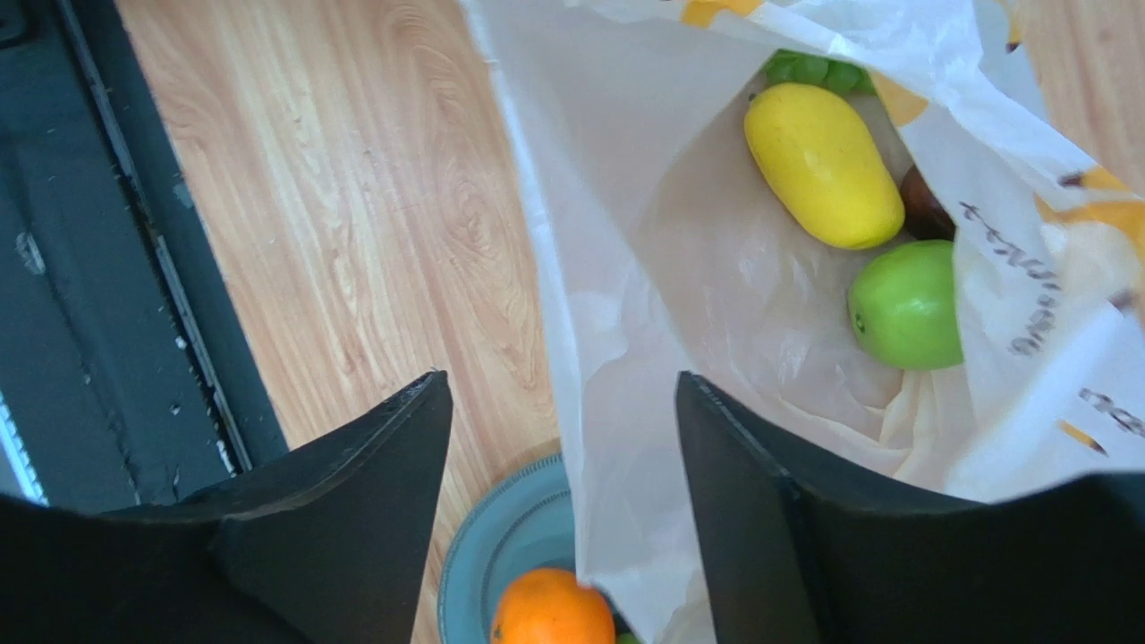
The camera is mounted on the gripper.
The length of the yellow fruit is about 0.113 m.
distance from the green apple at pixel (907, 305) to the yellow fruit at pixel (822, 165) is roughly 0.095 m
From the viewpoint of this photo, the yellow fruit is 0.337 m away.
